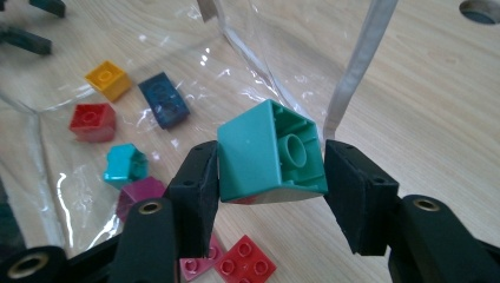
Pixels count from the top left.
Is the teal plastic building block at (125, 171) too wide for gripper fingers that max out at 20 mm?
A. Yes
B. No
A
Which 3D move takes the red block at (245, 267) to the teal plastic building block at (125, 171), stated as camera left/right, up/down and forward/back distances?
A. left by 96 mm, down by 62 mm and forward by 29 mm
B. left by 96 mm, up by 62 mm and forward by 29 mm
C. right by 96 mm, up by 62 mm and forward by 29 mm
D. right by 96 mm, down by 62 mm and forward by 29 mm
B
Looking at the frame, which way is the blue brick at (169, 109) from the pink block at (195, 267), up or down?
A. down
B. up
B
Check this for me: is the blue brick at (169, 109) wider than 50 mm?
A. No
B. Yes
A
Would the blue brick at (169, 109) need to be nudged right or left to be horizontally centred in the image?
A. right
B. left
A
